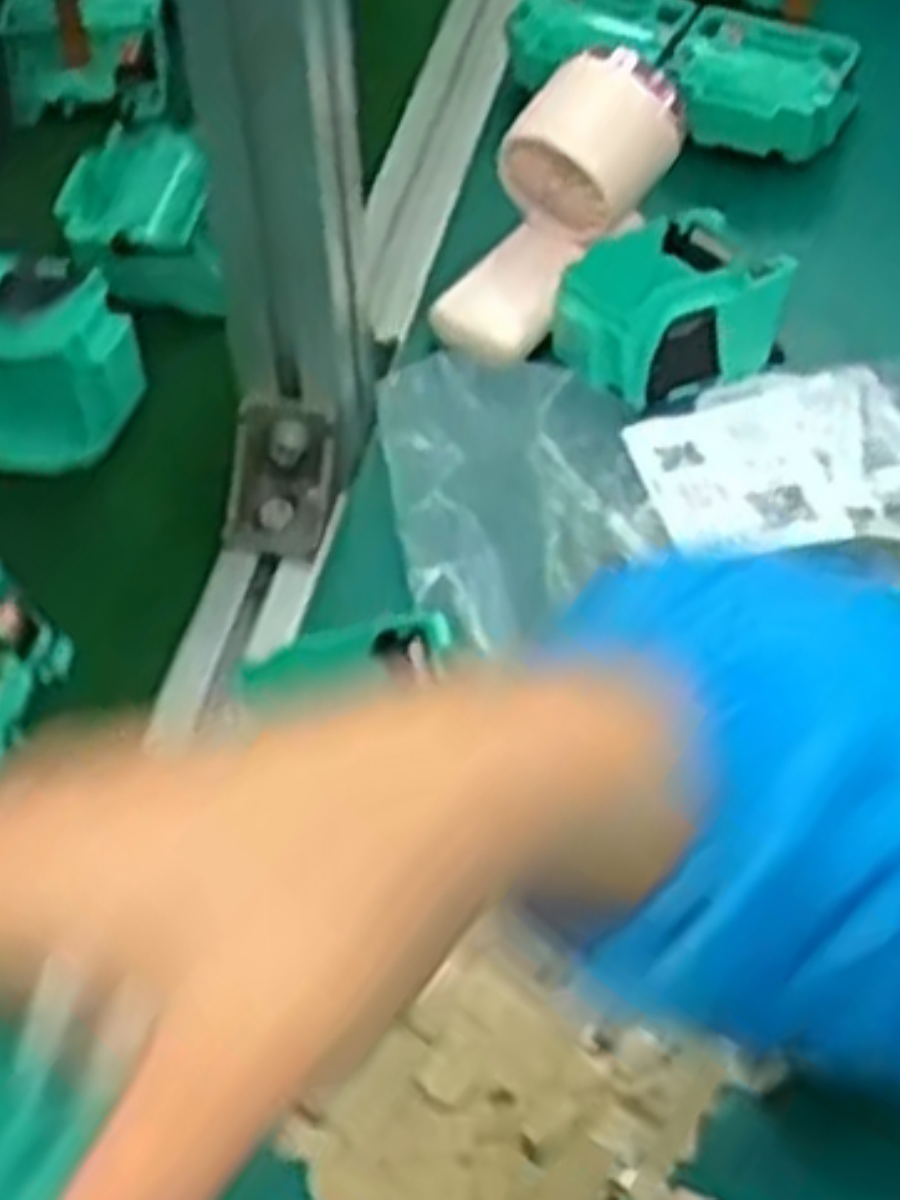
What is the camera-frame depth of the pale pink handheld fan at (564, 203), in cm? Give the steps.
Edges: (643, 61), (450, 350)
Physical size across the line of sight: about 13.3 cm
Size in the image = sqrt((643 - 450)^2 + (350 - 61)^2) = 348 px
Focal length: about 1830 px
Depth = focal length * physical size / size in the image = 1830 * 13.3 / 348 = 69.9 cm
